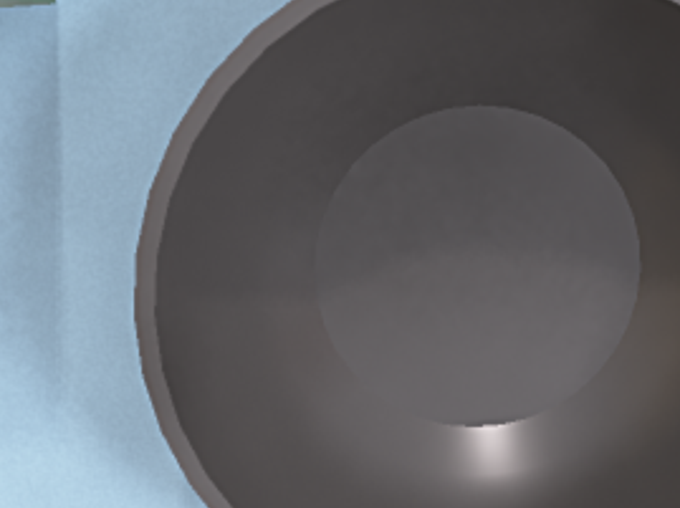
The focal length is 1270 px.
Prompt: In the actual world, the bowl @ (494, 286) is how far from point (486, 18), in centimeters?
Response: 4.5 centimeters

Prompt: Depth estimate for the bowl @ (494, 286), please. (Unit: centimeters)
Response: 21.5 centimeters

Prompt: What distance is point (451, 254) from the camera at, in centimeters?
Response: 21.4 centimeters

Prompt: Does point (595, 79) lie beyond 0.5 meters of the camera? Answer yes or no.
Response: no

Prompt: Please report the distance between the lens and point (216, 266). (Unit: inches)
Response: 7.9 inches

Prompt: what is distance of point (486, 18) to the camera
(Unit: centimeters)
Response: 19.5 centimeters

